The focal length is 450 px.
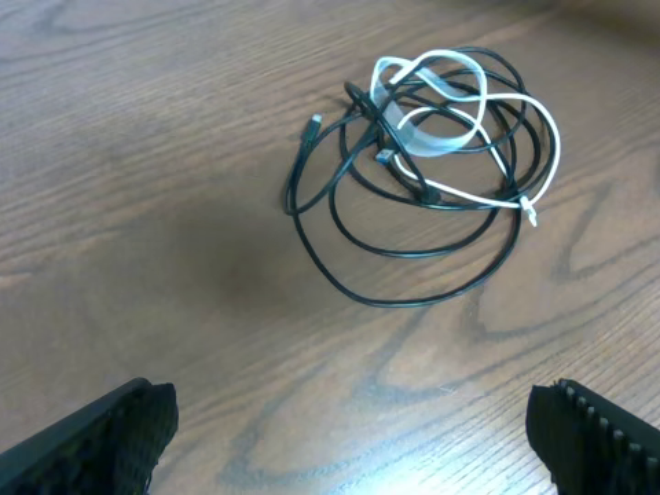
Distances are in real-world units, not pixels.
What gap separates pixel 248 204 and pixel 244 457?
0.661 feet

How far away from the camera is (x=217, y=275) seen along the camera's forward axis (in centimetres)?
37.1

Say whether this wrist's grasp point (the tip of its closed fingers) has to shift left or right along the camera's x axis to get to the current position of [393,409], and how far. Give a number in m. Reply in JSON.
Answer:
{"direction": "right", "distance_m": 0.044}

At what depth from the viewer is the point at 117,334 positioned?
0.355 m

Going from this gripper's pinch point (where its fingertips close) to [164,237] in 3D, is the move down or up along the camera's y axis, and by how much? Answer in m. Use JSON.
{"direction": "up", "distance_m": 0.043}

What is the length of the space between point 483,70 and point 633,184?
0.589 feet

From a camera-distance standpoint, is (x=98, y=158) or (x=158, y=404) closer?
(x=158, y=404)

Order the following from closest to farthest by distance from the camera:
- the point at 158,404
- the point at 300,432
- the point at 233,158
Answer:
the point at 158,404 → the point at 300,432 → the point at 233,158

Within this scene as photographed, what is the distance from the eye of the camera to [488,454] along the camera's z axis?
32.2 centimetres

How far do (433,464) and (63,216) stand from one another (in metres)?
0.361

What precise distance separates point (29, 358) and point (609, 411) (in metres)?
0.394

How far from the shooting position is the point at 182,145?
0.415 m

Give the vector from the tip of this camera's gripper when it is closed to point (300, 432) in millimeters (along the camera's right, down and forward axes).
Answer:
(-26, 102, 234)

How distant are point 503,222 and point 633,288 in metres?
0.122

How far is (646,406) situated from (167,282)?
393 mm

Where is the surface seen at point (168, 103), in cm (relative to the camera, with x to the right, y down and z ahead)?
(-15.2, -13.6, 43.1)

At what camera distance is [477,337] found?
35.2 cm

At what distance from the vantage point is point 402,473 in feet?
1.046

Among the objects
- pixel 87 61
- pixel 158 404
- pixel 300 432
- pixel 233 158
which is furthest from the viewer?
pixel 87 61

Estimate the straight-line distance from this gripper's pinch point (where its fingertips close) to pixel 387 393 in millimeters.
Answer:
258

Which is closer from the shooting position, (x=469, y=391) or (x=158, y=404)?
(x=158, y=404)

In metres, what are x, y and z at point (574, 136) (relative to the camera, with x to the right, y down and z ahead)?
(0.237, -0.107, 0.418)

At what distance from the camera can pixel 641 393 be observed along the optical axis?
0.335 m

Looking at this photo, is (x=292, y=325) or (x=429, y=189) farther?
(x=429, y=189)

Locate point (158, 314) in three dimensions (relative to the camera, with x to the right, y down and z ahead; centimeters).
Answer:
(-13.5, 5.3, 36.1)

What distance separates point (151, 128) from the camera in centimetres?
42.2

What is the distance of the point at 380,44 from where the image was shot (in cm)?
45.7
